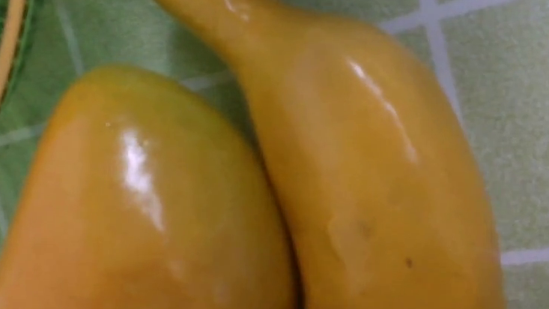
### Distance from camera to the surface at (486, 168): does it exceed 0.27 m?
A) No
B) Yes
A) No

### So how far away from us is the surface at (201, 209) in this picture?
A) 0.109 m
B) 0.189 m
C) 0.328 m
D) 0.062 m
A) 0.109 m

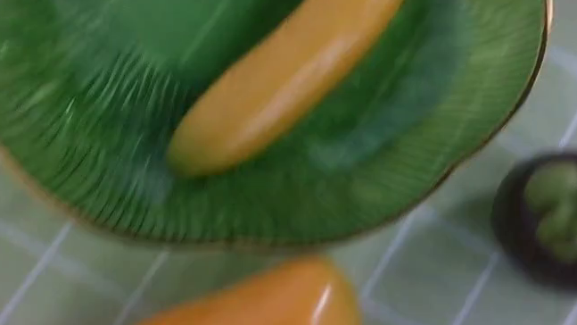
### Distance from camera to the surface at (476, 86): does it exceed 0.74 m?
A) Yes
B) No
B) No

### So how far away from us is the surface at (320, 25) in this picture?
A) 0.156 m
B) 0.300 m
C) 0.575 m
B) 0.300 m

